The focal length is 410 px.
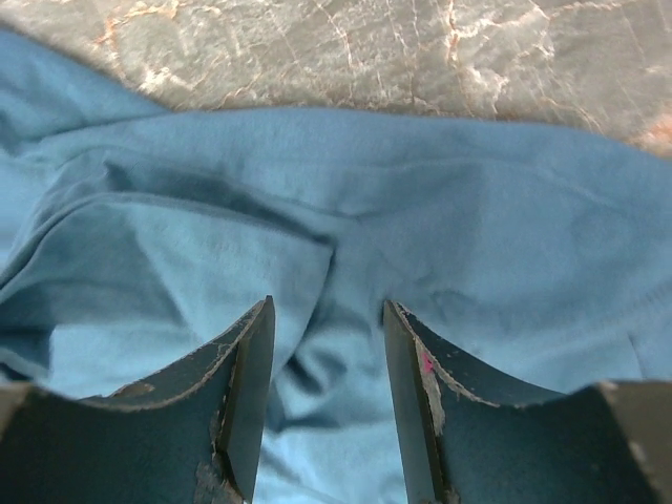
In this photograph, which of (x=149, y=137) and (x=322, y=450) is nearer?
(x=149, y=137)

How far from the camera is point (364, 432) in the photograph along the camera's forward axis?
0.19 metres

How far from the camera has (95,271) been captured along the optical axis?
6.07 inches

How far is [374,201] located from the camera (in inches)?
6.35

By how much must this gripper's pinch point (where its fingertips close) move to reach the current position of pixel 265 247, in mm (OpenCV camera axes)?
(-26, -23, 16)

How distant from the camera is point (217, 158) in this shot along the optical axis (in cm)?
16.4

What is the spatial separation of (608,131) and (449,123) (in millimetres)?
59

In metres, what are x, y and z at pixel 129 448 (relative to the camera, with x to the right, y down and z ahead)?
(-0.025, 0.024, 0.050)

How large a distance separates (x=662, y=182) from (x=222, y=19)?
0.560 feet

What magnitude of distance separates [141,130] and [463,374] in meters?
0.15

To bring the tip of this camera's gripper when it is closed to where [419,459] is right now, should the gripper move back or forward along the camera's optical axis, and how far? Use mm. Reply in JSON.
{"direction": "back", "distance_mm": 56}

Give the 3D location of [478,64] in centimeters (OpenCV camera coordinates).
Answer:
(5.3, -7.0, 15.1)

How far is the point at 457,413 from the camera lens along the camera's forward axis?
0.211ft

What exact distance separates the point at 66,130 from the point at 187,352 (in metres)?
0.11

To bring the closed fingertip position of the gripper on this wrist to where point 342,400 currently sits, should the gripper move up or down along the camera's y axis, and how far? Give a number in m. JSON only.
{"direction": "down", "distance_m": 0.045}

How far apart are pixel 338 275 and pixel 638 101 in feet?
0.42

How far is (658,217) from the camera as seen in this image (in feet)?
0.47

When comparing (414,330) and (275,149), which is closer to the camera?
(414,330)

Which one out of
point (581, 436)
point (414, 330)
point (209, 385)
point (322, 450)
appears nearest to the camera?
point (581, 436)

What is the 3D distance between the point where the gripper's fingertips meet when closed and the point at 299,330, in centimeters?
2.9

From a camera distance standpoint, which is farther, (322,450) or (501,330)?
(322,450)

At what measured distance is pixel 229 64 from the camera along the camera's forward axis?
0.17m

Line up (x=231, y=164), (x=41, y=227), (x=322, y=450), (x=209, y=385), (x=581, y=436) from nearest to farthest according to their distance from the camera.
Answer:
(x=581, y=436), (x=209, y=385), (x=41, y=227), (x=231, y=164), (x=322, y=450)

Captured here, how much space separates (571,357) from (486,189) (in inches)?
3.17

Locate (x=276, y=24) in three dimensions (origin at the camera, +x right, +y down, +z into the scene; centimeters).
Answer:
(-2.2, -8.9, 15.8)

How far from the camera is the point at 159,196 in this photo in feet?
0.50

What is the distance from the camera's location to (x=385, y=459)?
200 mm
